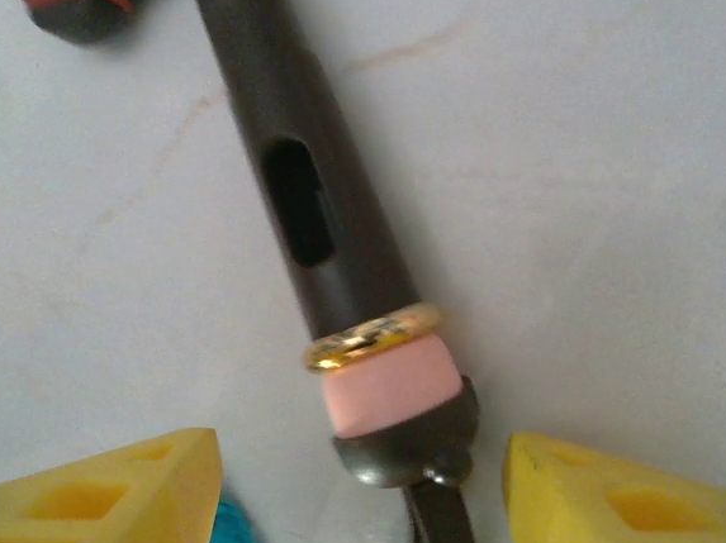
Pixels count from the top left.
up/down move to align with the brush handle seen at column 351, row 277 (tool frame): 2.9 centimetres up.
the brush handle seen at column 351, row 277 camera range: 9.6 centimetres.
